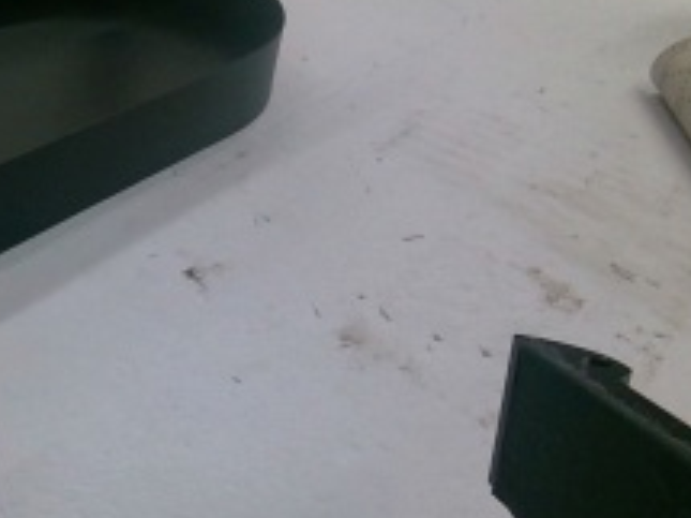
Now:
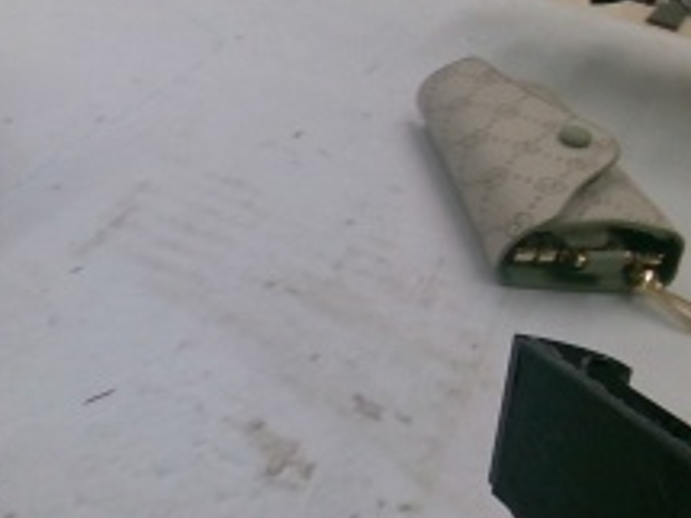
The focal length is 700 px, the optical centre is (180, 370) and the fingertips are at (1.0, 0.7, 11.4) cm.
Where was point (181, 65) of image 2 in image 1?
[436, 33]
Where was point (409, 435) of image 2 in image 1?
[659, 293]
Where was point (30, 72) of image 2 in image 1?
[314, 27]
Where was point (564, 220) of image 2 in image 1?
out of view
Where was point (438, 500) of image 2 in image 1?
[686, 334]
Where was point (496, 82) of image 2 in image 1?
out of view
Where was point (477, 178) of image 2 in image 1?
out of view
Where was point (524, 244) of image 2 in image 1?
out of view
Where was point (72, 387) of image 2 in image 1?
[391, 230]
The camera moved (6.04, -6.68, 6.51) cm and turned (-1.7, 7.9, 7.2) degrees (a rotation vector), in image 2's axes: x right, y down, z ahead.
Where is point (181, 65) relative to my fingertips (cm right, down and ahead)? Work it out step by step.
Same point in image 1: (436, 33)
Lens distortion: small
With the camera's turn undone = (436, 33) rotated by (1.7, -7.9, -7.2) degrees = (291, -3)
Parallax in x = 291 - 181 = 110 px
Pixels from centre = 291 - 180 = 111 px
Depth = (focal length * move right - pixels from centre * move ahead) / parallax = (700 * 6.04 - 111 * 6.51) / 110 = (4228 - 722.61) / 110 = 3505.39 / 110 = 31.9 cm
Right of the camera = (x - centre x) * depth / focal length = (181 - 180) * 31.9 / 700 = 0.0 cm
Down from the camera = (y - centre y) * depth / focal length = (65 - 370) * 31.9 / 700 = -13.9 cm
From the fingertips = (right, down, depth) - fingertips = (0.0, -13.9, 31.9) - (1.0, 0.7, 11.4) = (-1.0, -14.6, 20.5) cm
Would the fingertips close on that exact spot? no
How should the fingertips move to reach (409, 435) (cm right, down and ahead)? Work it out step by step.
Same point in image 1: (659, 293)
Lens distortion: small
With the camera's turn undone = (659, 293) rotated by (1.7, -7.9, -7.2) degrees = (518, 229)
Parallax in y = 229 - 435 = -206 px
Pixels from centre = 229 - 370 = -141 px
Depth = (focal length * move down - pixels from centre * move ahead) / parallax = (700 * (-6.68) - (-141) * 6.51) / (-206) = (-4676 - (-917.91)) / (-206) = -3758.09 / (-206) = 18.2 cm
Right of the camera = (x - centre x) * depth / focal length = (409 - 180) * 18.2 / 700 = 6.0 cm
Down from the camera = (y - centre y) * depth / focal length = (435 - 370) * 18.2 / 700 = 1.7 cm
From the fingertips = (right, down, depth) - fingertips = (6.0, 1.7, 18.2) - (1.0, 0.7, 11.4) = (5.0, 1.0, 6.8) cm
Would the fingertips close on that exact spot? no
